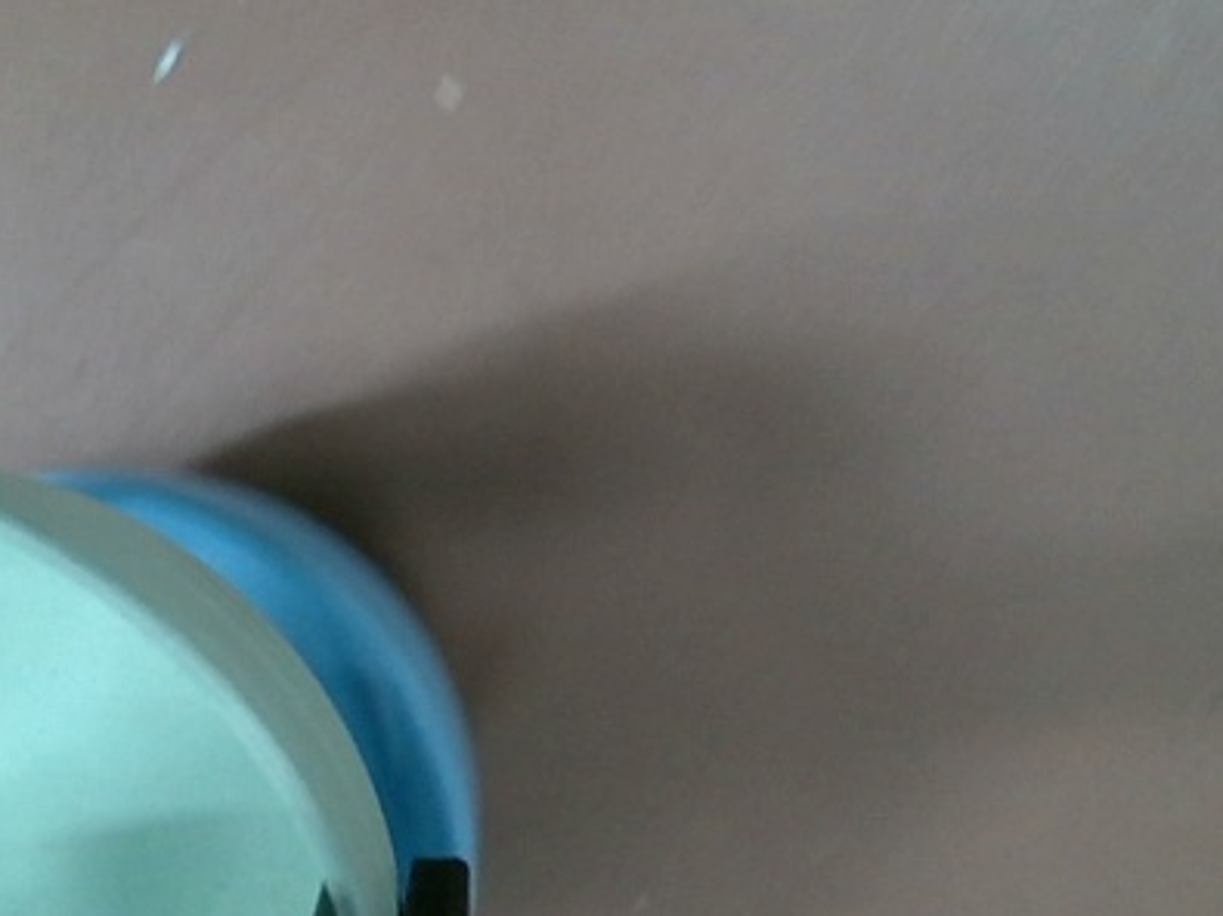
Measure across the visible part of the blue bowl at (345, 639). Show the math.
Real span ≈ 9.2 cm
Edge pixels: (172, 473), (479, 834)
Span in the image = √((479 − 172)² + (834 − 473)²) = 474 px
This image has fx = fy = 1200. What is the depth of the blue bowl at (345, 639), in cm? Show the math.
Distance = focal length × real span ÷ span in the image = 1200 × 9.2 ÷ 474 = 23.3 cm
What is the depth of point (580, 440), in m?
0.228
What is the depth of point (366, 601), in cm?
22.6
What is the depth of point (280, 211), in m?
0.233
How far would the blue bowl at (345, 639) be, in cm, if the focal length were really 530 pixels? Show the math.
Distance = focal length × real span ÷ span in the image = 530 × 9.2 ÷ 474 = 10.3 cm
